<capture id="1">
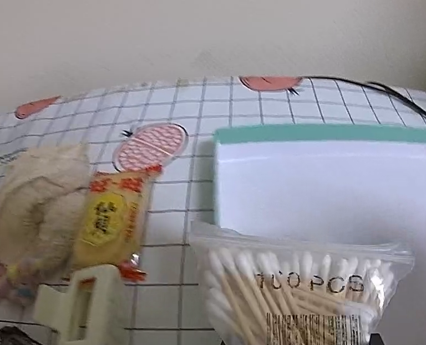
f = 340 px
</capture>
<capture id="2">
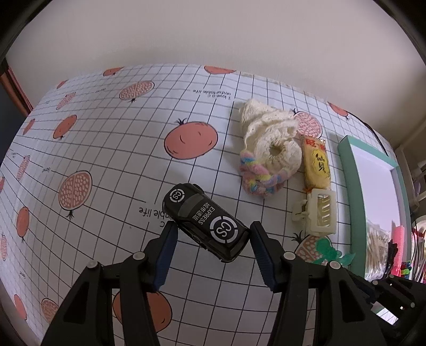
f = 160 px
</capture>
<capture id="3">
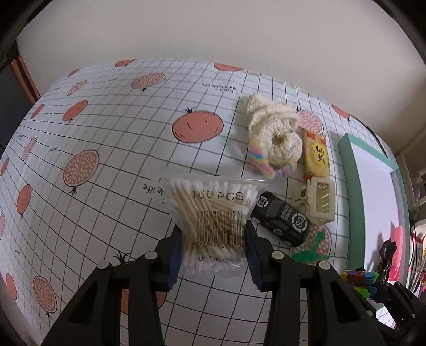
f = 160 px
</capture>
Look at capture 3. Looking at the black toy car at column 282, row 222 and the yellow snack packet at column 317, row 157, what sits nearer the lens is the black toy car.
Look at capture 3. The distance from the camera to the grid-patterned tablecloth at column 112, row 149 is one hundred ninety-four millimetres.
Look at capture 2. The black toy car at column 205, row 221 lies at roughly one hundred five millimetres from the camera.
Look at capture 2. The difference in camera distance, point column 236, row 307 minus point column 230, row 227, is twenty-four millimetres.
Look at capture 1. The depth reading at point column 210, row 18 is three hundred seventy-six millimetres.
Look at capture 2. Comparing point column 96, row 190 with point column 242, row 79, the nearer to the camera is point column 96, row 190.
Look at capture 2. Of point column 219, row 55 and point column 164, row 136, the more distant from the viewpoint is point column 219, row 55.
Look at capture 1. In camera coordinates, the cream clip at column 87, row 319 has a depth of one hundred fifty-six millimetres.
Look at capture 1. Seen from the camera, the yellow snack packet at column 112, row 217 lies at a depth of two hundred nine millimetres.
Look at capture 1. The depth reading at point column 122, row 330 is one hundred seventy-five millimetres.
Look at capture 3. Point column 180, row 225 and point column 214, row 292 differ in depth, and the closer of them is point column 180, row 225.
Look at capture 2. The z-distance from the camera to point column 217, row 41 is two hundred sixty-five millimetres.
